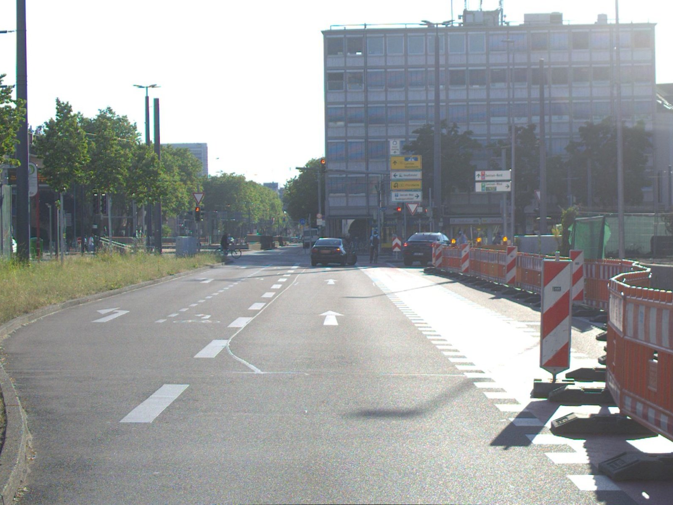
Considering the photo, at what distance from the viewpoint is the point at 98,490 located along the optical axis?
8.64 meters

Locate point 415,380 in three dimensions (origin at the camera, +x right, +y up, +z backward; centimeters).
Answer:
(85, -137, -1553)

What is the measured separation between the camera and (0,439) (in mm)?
9803

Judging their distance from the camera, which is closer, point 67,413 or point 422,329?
point 67,413

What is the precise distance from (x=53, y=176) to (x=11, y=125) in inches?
551

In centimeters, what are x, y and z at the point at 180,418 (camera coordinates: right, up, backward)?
(-129, -137, -1198)

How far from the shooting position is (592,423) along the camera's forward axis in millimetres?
11003

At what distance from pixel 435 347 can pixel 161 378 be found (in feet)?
19.0

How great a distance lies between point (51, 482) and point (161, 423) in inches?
108

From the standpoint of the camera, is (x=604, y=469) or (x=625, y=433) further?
(x=625, y=433)

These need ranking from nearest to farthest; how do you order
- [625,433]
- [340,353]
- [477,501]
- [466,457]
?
[477,501], [466,457], [625,433], [340,353]

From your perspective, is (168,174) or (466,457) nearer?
(466,457)

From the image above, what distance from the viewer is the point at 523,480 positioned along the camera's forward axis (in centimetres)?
904

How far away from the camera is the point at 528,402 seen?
1357 centimetres

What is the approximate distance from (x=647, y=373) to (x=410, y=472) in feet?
7.33

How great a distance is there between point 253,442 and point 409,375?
564 centimetres

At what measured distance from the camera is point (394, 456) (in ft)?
32.8

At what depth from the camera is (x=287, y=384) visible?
1493 centimetres

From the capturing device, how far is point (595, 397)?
1314 cm

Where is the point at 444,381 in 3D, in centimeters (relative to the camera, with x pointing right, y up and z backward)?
(116, -138, -1552)

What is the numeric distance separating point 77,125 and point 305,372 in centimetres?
3062

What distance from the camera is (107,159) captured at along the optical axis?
5437 cm

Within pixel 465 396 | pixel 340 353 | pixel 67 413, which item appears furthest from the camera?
pixel 340 353
